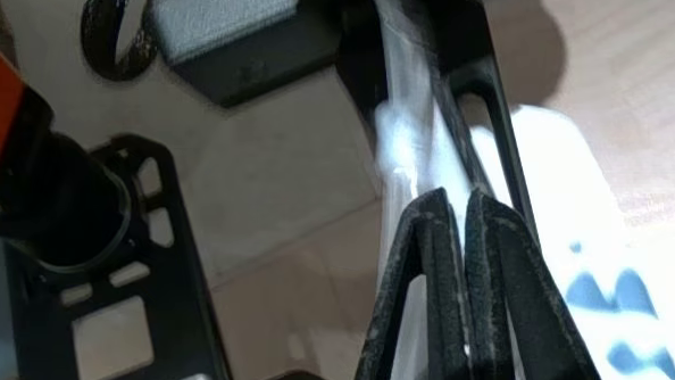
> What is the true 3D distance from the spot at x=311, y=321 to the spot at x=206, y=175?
373mm
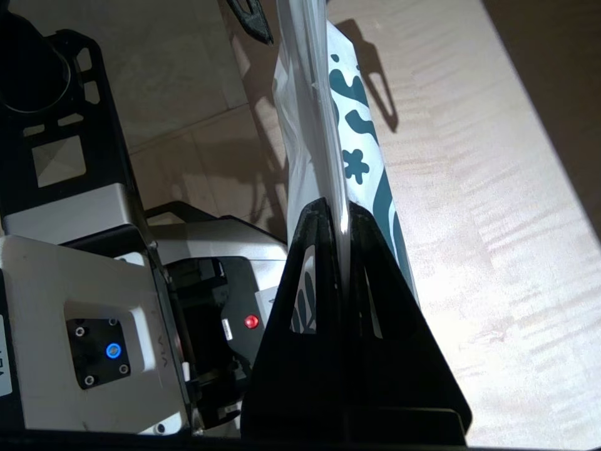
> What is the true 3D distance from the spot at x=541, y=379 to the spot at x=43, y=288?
323mm
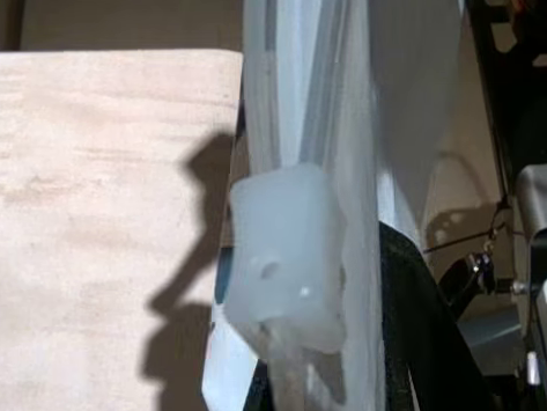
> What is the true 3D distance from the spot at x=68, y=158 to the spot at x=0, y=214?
41mm
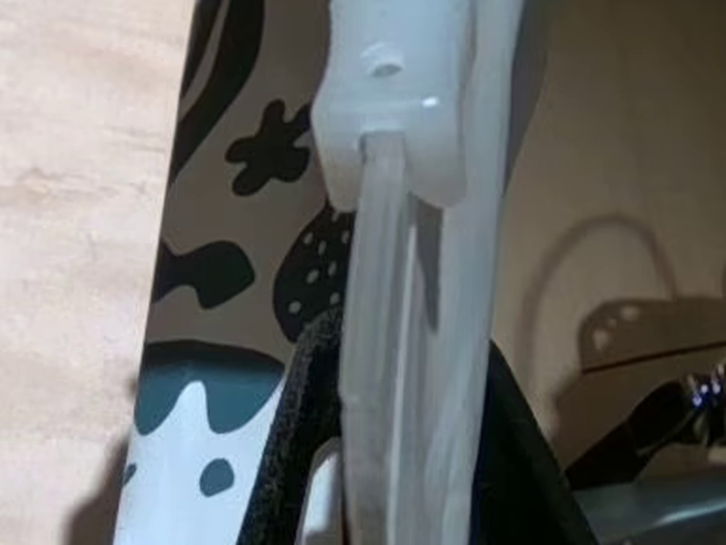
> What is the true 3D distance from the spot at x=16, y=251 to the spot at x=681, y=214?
1067mm
